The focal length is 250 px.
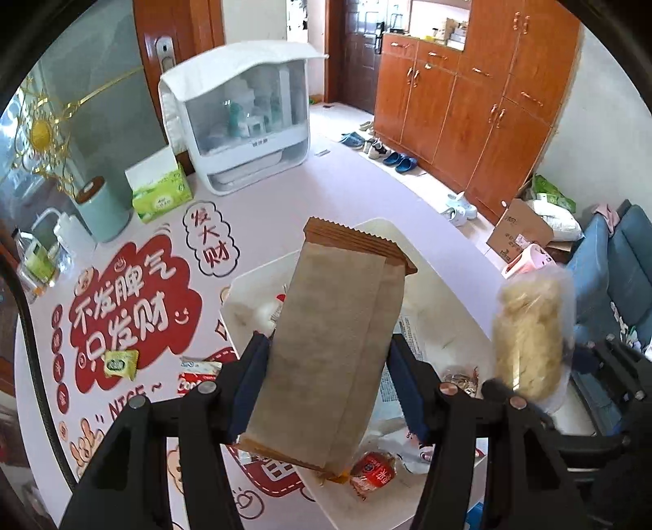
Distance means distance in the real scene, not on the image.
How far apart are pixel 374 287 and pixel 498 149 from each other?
5.520 feet

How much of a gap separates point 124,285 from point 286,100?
0.471 meters

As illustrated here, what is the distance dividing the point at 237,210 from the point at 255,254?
4.81 inches

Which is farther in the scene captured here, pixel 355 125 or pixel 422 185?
pixel 355 125

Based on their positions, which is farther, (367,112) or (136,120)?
(367,112)

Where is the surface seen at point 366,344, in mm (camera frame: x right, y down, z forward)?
(19, 31, 109)

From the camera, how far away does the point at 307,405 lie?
0.339 feet

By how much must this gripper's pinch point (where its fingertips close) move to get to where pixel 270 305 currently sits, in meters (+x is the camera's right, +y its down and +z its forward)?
(-0.073, 0.005, 0.205)

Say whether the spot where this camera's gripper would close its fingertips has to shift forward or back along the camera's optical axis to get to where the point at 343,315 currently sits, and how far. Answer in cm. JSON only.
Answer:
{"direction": "back", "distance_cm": 1.8}

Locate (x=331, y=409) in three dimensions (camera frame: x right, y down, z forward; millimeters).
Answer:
(3, 60, 103)

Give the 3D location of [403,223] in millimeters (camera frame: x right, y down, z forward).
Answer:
(147, -99, 443)

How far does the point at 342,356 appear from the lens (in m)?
0.108

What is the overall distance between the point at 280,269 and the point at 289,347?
7.75 inches

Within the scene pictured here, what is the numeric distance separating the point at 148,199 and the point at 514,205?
1587 mm

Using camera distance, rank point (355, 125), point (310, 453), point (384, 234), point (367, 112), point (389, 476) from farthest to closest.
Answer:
point (367, 112)
point (355, 125)
point (384, 234)
point (389, 476)
point (310, 453)

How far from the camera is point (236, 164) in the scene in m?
0.425

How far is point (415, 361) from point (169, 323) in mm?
365

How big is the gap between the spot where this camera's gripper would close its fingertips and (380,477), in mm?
206

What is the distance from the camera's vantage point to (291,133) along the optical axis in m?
0.444

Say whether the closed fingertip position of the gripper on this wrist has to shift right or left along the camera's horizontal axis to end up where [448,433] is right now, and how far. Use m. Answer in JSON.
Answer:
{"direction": "right", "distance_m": 0.035}

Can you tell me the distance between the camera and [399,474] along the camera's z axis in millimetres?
219

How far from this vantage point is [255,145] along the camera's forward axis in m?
0.415

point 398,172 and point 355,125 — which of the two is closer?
point 398,172

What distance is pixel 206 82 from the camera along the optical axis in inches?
10.68

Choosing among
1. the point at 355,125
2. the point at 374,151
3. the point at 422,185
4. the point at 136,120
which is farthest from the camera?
the point at 355,125

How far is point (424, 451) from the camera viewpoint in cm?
17.8

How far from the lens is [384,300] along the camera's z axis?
0.115 m
